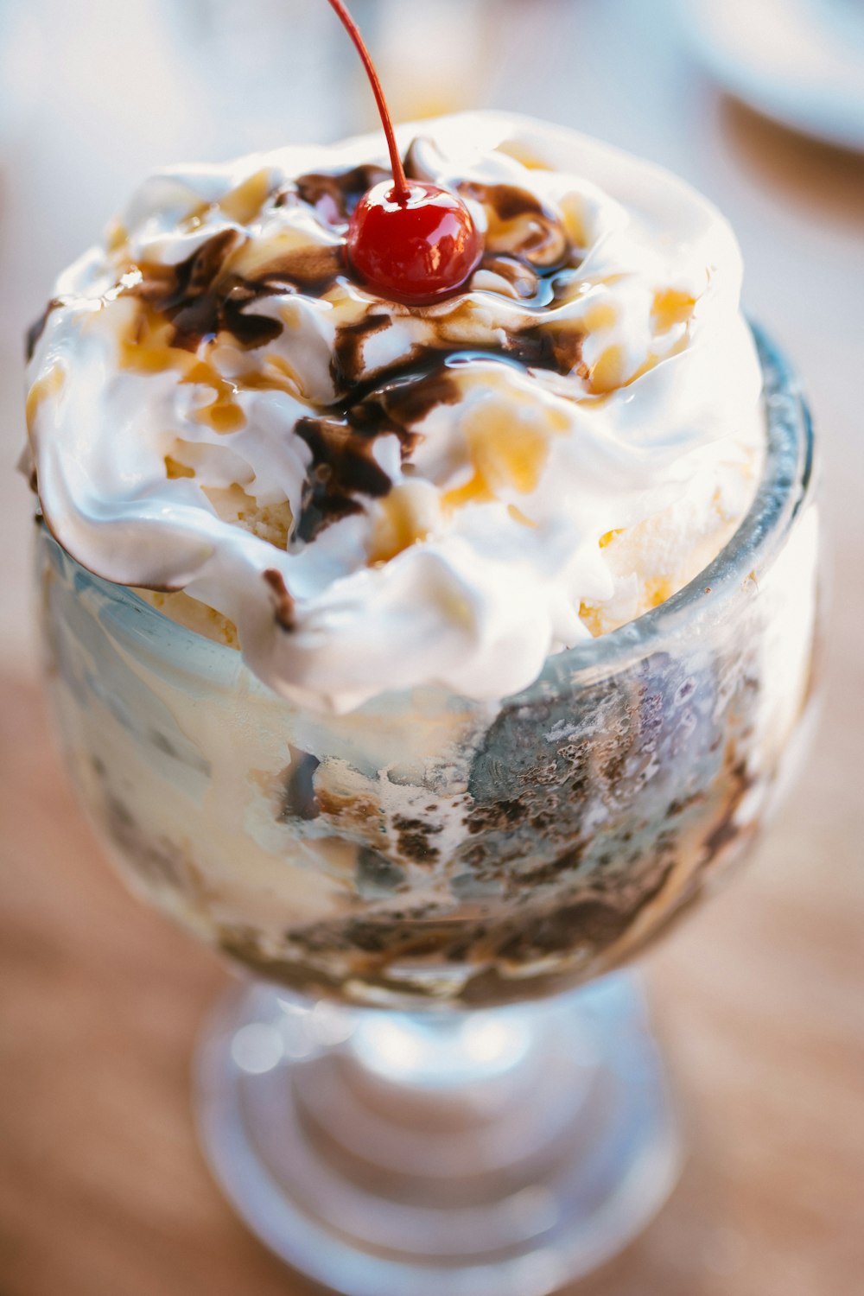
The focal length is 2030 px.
I'd like to know the distance between the glass rim at (632, 634) and the red cherry at (414, 241).
Options: 3 cm | 6 cm | 5 cm | 2 cm
6 cm
What's the grasp width for the swirl of cream?
Options: 2 cm | 3 cm | 10 cm | 6 cm
10 cm
Give your best guess for how wide the red cherry at (414, 241) is.
Options: 18 cm | 2 cm | 8 cm | 4 cm
2 cm
Say the depth of the red cherry at (414, 241).
Options: 28 cm | 51 cm | 91 cm
28 cm
